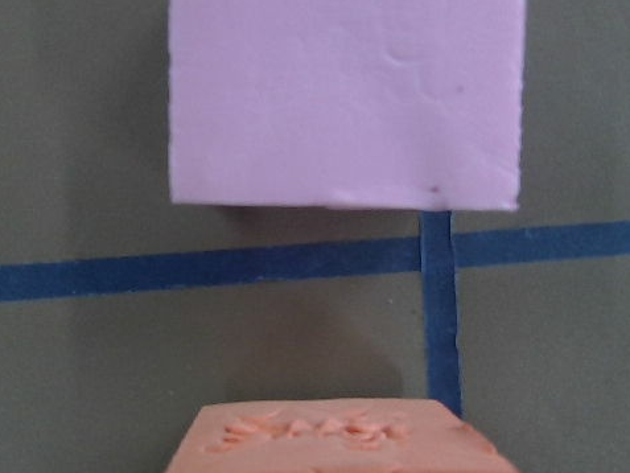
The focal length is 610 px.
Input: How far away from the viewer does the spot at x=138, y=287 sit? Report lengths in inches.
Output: 6.4 inches.
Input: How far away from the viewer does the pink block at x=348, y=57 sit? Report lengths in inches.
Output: 4.2 inches.
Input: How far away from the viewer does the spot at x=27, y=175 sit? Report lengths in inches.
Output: 6.2 inches.
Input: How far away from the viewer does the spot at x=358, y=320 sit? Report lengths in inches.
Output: 6.7 inches.
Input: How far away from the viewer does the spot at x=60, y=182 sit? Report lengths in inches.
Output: 6.2 inches.
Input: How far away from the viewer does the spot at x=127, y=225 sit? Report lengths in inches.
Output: 6.3 inches.
